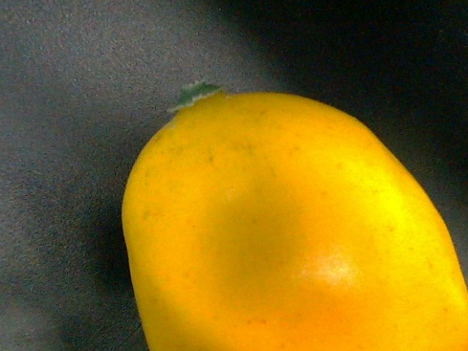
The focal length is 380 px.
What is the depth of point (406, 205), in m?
0.066
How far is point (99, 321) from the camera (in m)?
0.074
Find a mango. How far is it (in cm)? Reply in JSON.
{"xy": [300, 292], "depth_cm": 6.1}
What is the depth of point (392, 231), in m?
0.064
